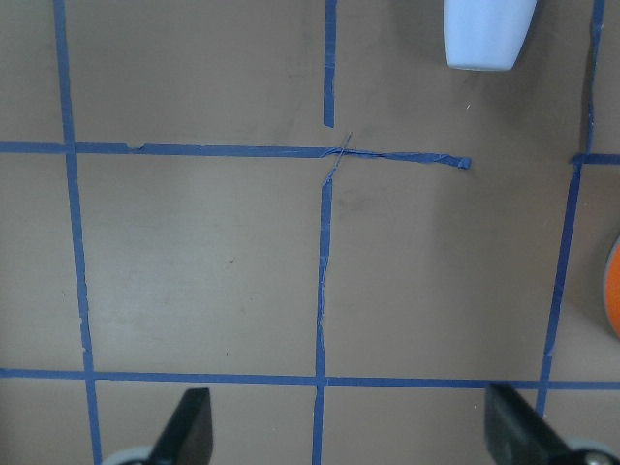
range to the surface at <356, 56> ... 402 millimeters
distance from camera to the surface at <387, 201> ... 430 millimeters
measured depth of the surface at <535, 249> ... 439 millimeters
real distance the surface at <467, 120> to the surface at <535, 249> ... 144 millimeters
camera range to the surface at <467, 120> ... 414 millimeters
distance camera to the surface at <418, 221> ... 434 millimeters
